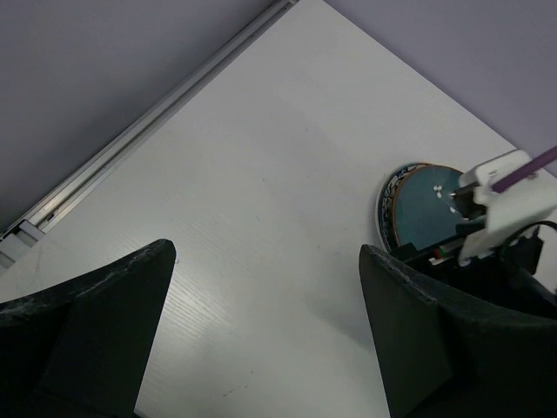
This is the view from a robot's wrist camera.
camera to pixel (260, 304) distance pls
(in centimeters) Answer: 40.5
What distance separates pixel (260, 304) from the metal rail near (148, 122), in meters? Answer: 0.284
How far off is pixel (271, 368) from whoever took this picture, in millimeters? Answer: 383
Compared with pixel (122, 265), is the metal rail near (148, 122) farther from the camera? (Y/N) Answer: Y.
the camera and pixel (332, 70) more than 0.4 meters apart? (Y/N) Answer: Y.
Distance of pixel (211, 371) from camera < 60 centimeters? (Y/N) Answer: Y.
